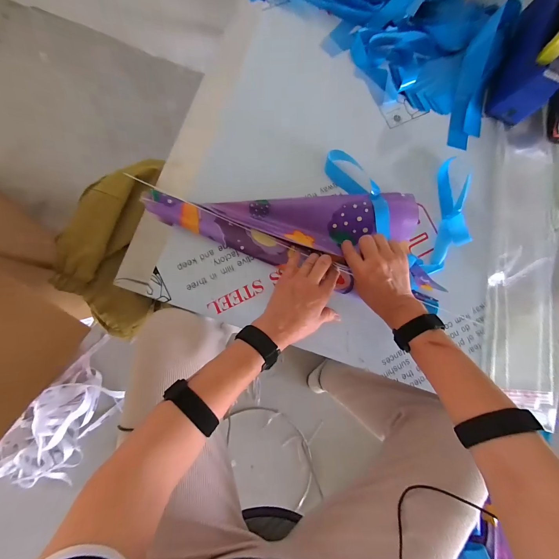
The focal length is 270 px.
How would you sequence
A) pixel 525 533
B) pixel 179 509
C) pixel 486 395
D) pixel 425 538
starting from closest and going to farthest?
pixel 525 533 → pixel 486 395 → pixel 179 509 → pixel 425 538

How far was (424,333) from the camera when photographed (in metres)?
0.358

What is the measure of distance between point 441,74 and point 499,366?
55.5 centimetres

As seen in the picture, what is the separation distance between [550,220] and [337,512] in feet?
2.130

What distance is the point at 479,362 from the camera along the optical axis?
0.472 m

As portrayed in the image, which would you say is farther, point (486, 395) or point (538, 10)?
point (538, 10)

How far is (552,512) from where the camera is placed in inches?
8.30

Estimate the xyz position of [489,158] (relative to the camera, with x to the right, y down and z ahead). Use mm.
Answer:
(407, -235, 528)

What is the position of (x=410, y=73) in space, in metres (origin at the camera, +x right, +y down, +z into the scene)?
(0.248, -0.389, 0.516)

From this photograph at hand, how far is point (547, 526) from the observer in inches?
8.20

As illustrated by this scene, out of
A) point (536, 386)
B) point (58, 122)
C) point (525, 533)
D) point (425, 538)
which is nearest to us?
point (525, 533)

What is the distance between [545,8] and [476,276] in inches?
18.80

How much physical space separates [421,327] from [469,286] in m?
0.204

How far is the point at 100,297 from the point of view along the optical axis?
513 mm

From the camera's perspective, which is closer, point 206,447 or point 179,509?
point 179,509

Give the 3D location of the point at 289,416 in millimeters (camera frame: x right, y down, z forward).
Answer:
(32, 444, 883)

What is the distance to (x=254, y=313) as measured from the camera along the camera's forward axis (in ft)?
1.480

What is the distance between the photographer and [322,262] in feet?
1.362

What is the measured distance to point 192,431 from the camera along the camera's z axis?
29.5cm

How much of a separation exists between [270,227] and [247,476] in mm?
767

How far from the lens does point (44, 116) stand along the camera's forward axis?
1038 mm

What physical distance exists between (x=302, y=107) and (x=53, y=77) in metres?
1.145

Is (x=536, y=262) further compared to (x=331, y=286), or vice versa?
(x=536, y=262)
